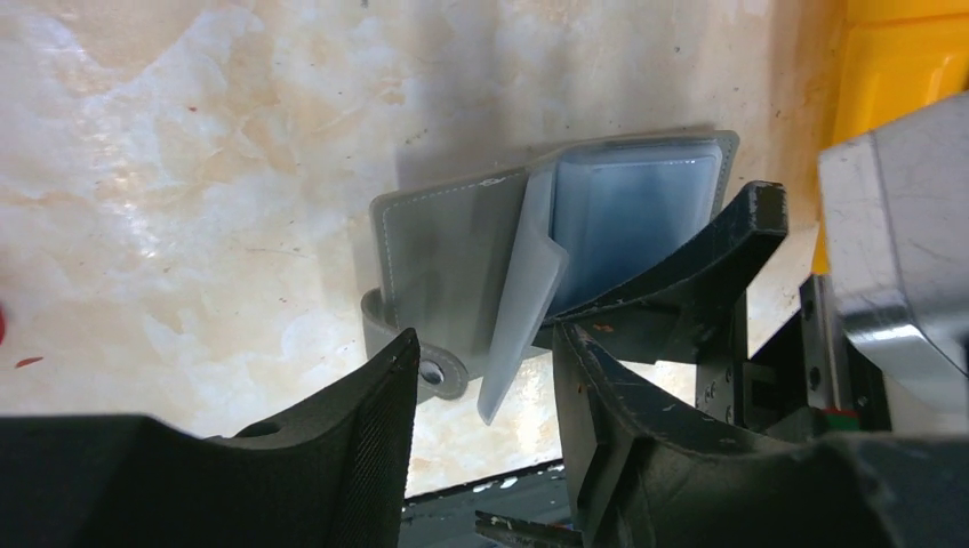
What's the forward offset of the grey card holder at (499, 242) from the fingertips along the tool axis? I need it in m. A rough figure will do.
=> 0.05
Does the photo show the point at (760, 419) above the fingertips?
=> no
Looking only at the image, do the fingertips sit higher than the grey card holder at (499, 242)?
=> no
